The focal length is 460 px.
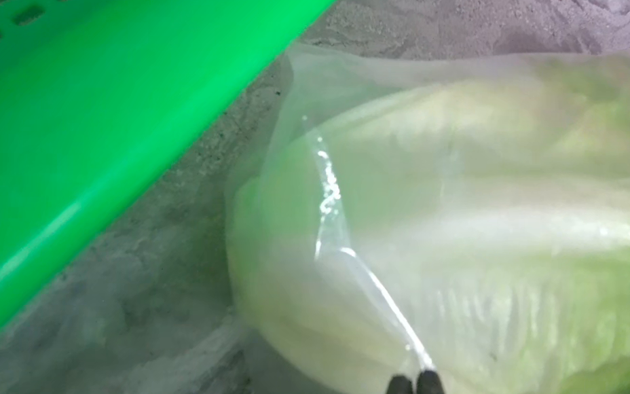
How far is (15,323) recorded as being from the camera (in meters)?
0.131

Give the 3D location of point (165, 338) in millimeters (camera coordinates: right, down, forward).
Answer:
(-38, 35, 143)

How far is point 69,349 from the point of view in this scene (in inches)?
5.31

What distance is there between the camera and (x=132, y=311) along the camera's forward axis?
0.463 ft

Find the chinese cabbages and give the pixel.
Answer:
(521, 239)

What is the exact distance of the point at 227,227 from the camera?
0.503 feet

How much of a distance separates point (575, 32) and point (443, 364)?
0.228 m

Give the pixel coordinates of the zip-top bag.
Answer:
[304, 86]

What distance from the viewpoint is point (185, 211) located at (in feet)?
0.491

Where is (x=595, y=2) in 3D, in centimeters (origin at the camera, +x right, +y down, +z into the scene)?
(20.2, -13.1, 28.3)

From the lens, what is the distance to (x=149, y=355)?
141 mm

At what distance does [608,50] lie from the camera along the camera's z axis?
0.281 meters

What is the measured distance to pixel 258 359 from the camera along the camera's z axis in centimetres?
15.3
